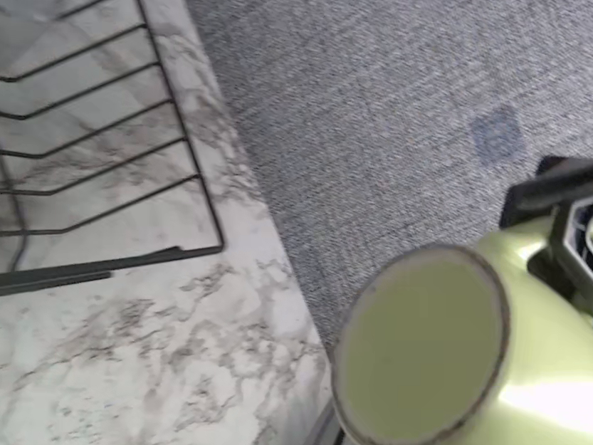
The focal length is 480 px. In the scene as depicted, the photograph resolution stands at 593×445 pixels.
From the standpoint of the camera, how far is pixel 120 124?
1.594 ft

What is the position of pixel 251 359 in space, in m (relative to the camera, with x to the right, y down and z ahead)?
(-0.044, 0.141, 0.525)

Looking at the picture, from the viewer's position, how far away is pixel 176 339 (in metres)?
0.44

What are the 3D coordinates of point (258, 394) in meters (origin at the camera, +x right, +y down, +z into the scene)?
(-0.036, 0.173, 0.509)

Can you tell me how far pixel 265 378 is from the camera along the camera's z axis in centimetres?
53.6

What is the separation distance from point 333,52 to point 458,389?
26.38 inches

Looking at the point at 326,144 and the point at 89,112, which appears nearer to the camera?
the point at 89,112

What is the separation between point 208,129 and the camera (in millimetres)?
639

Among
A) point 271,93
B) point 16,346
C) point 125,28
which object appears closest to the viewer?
point 16,346

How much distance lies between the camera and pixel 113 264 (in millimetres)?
241

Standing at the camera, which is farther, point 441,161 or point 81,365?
point 441,161

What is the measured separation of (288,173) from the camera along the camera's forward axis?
0.77 metres

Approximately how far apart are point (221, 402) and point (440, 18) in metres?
0.55

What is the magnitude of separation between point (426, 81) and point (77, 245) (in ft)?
1.65

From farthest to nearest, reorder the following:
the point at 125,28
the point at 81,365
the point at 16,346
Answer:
the point at 125,28, the point at 81,365, the point at 16,346

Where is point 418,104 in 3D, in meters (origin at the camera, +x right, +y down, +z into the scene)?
(0.183, -0.160, 0.687)

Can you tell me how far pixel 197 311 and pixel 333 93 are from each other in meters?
0.40

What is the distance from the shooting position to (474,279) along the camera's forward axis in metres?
0.12

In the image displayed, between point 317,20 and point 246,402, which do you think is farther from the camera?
point 317,20

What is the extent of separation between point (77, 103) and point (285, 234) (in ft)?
1.29

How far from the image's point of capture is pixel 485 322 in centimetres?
11.3

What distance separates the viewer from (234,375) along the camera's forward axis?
48.9 centimetres

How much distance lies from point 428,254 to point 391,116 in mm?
600
